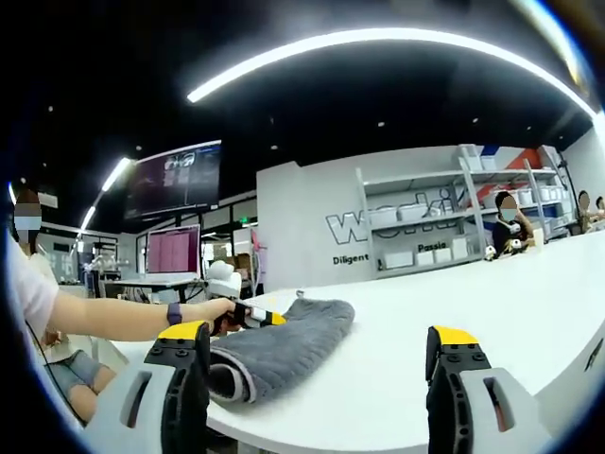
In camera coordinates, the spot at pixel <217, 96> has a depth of 5.6ft.
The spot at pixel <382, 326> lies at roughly 1.2ft from the camera.
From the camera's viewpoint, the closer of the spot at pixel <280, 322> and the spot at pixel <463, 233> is the spot at pixel <280, 322>.
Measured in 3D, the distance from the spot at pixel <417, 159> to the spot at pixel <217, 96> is 10.0ft.
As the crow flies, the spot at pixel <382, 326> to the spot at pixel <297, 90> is 8.1ft.
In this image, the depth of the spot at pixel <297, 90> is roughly 6.2ft.
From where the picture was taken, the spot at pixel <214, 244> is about 13.3ft away.
